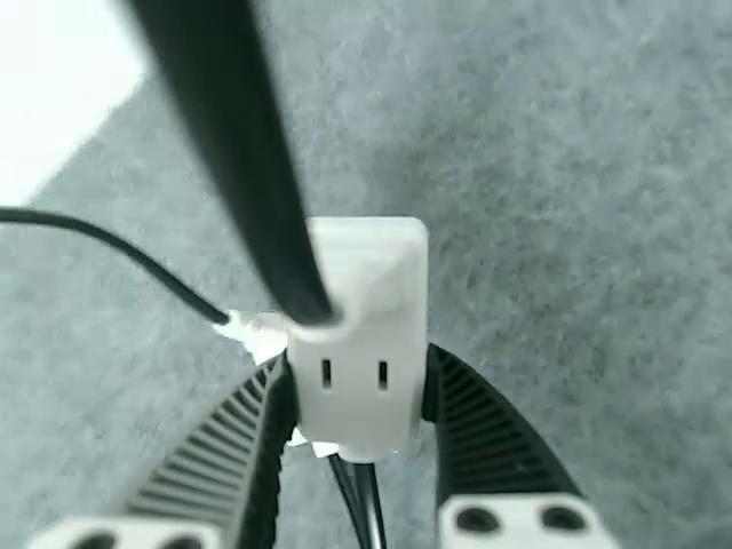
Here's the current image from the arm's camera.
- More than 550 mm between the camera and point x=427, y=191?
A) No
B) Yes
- A)
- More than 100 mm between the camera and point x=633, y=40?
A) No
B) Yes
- B)
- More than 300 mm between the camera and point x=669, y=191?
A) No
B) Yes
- A)
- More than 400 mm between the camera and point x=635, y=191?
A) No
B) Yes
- A)
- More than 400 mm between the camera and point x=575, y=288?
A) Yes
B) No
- B)
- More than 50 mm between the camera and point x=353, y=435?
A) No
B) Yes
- B)
